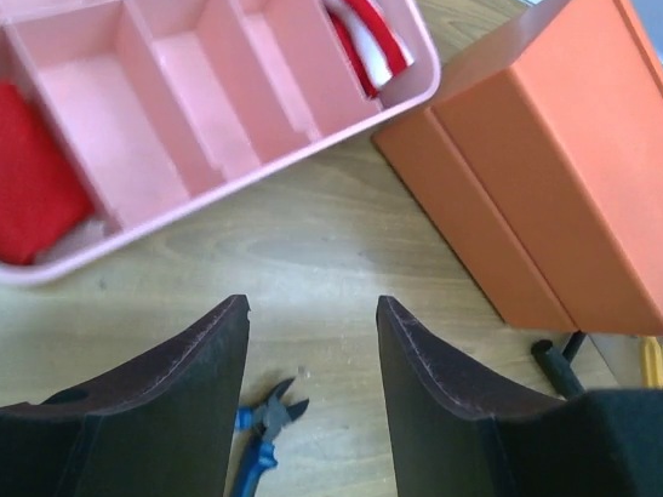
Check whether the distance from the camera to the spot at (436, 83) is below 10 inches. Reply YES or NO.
NO
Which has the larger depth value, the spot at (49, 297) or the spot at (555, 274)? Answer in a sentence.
It's the spot at (555, 274).
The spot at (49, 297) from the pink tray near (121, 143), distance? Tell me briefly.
Just about 4.1 inches.
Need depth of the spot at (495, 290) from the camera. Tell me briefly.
Roughly 17.1 inches.
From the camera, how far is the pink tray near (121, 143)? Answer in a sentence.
That's 11.9 inches.
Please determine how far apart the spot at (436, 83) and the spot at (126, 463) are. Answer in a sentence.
I'd say 12.7 inches.
